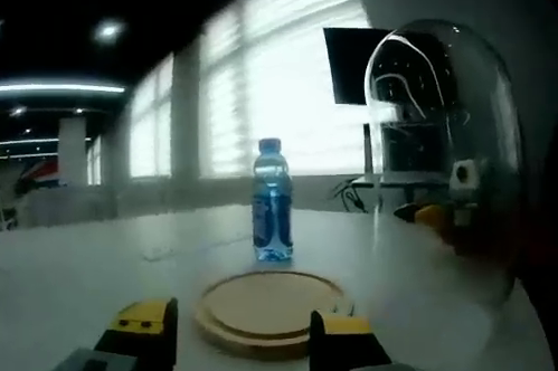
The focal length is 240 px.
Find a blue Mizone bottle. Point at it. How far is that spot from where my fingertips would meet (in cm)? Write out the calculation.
Where the fingertips would meet: at (243, 295), depth ≈ 12.4 cm
Blue Mizone bottle: at (272, 202), depth ≈ 39.8 cm
Forward = object depth − fingertip depth = 39.8 − 12.4 = 27.4 cm
Right of the fingertips ≈ 4.4 cm
Down from the fingertips ≈ -5.4 cm
Distance = √(forward² + right² + down²) = √(27.4² + 4.4² + (-5.4)²) = 28.3 cm
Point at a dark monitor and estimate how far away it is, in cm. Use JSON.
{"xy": [348, 49], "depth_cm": 84.2}
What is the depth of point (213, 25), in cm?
206.6
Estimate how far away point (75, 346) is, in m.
0.153
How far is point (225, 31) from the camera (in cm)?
196.5
